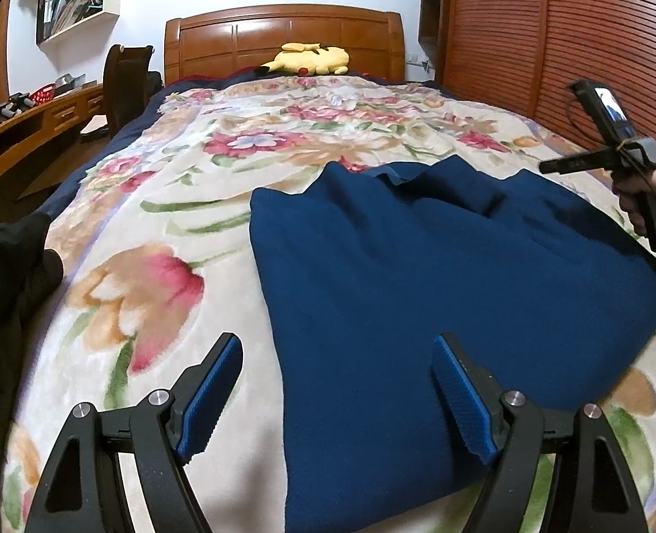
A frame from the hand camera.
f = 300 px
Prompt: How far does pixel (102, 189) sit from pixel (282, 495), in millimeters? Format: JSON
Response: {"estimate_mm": 496}

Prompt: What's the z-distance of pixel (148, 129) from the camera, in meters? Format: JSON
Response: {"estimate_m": 0.688}

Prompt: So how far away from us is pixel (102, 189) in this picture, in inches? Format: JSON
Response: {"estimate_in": 14.7}

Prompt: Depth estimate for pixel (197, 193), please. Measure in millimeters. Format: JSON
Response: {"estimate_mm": 335}

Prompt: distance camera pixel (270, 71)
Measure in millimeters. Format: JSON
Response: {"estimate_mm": 1147}

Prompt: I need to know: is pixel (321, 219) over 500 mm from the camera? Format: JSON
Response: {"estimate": false}

